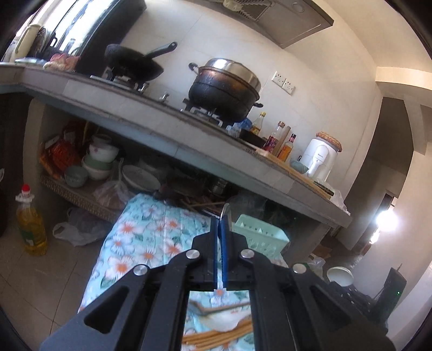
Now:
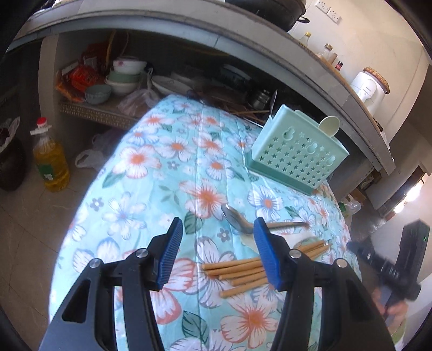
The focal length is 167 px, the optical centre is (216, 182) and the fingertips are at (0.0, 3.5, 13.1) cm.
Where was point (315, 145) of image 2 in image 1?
[256, 243]
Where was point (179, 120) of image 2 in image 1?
[148, 227]
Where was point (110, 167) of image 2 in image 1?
[102, 271]
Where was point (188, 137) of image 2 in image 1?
[155, 245]
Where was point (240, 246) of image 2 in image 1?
[199, 324]
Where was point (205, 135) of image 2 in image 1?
[168, 241]
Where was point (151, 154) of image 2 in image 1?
[131, 263]
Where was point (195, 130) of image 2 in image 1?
[161, 237]
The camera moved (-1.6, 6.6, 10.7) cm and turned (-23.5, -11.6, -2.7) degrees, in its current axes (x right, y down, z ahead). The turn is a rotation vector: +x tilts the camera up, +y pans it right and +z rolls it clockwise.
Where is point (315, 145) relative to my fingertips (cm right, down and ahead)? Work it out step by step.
Same point in image 1: (256, 243)
Lens distortion: too large to triangulate
Depth ≈ 26.6 cm
Right of the camera ≈ 18.5 cm
Down from the camera ≈ -6.8 cm
Offset = (right, down, depth) − fingertips = (18.5, -6.8, 26.6) − (0.0, 3.5, 13.1) = (18.5, -10.3, 13.5) cm
Is that point where the fingertips would close? no
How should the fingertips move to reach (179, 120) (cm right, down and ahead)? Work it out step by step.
Same point in image 1: (148, 227)
Lens distortion: too large to triangulate
Depth ≈ 31.5 cm
Right of the camera ≈ -7.3 cm
Down from the camera ≈ -12.5 cm
Offset = (right, down, depth) − fingertips = (-7.3, -12.5, 31.5) − (0.0, 3.5, 13.1) = (-7.3, -16.0, 18.4) cm
Is that point where the fingertips would close? no
